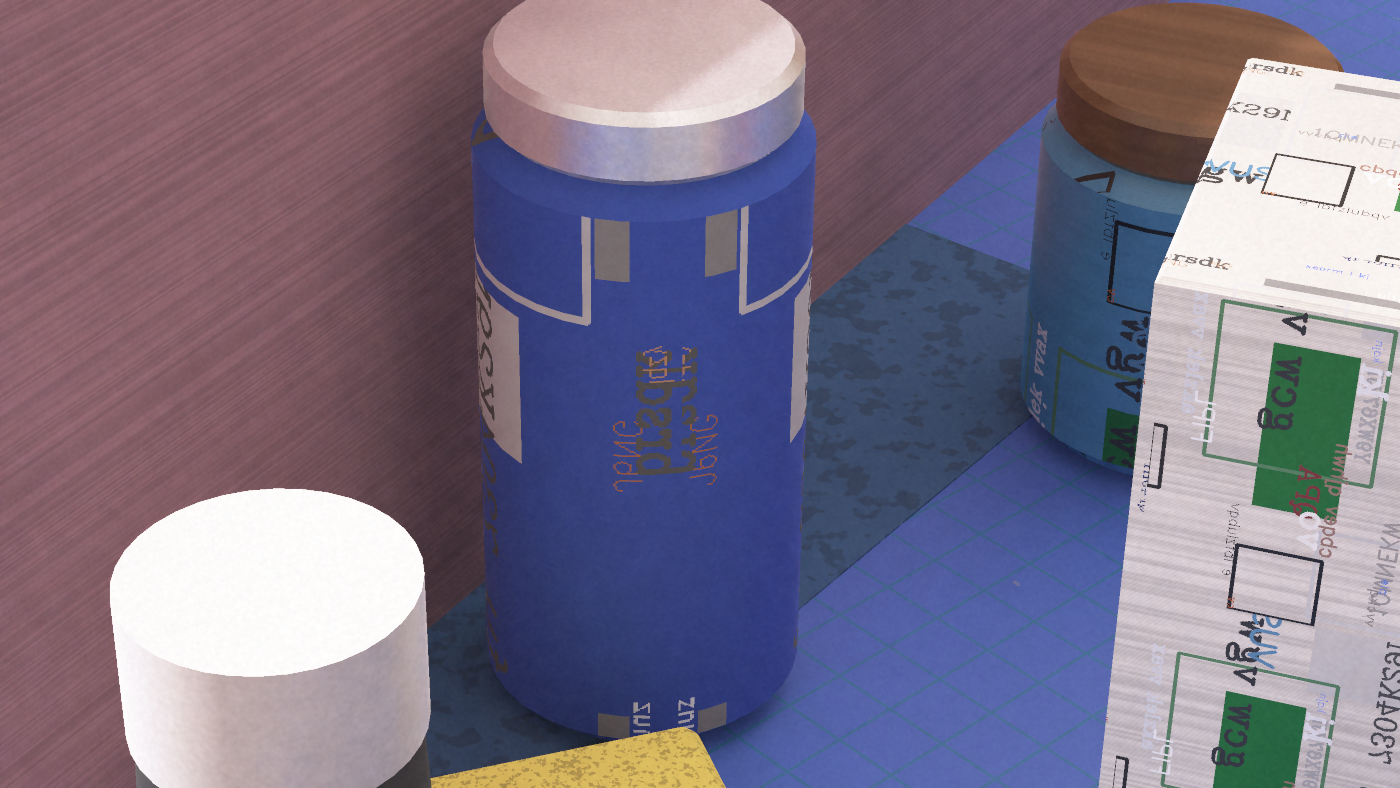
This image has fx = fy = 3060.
how far away is the spot at [820, 323] from the jar at [643, 356]
No need to be exact. Don't use digits.
twenty centimetres
quick q: the jar at [643, 356] under 93 centimetres from the cam?
yes
How far does the spot at [190, 339] sit from the spot at [485, 292]? No need to be exact. Don't use digits.
six centimetres
Estimate how far the spot at [503, 773] lies from the spot at [446, 288] in the physical scene. No need to be exact. Don't use digits.
eleven centimetres
How far away does the spot at [720, 310] sit from the point where this was shot? No need to be exact. Don't use digits.
fifty-seven centimetres
the depth at the spot at [1333, 558]? No need to be exact. Don't use digits.
forty centimetres
is the spot at [503, 773] behind the spot at [820, 323] depth-wise
no
